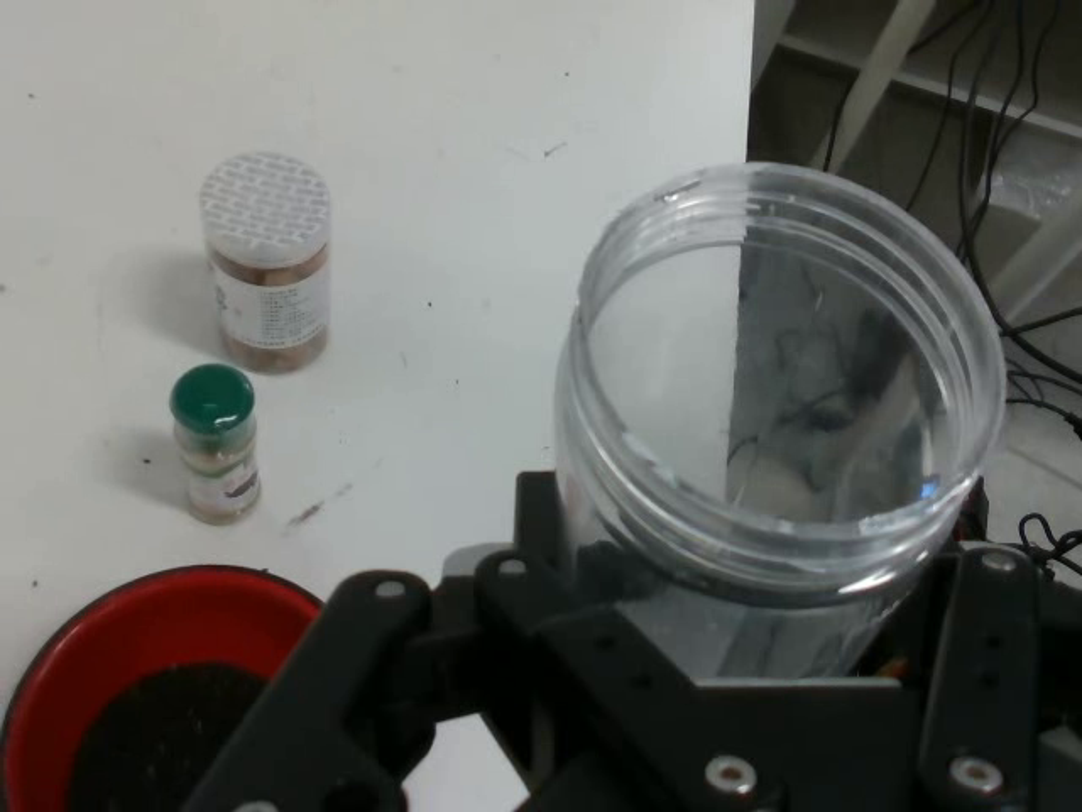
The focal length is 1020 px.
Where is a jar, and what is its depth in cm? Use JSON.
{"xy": [264, 202], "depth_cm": 51.8}
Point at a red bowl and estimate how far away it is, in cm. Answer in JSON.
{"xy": [230, 616], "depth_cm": 49.1}
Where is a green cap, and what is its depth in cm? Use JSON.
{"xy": [212, 398], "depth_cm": 47.5}
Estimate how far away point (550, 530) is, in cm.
16.5
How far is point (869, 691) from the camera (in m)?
0.118
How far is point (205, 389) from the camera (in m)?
0.476
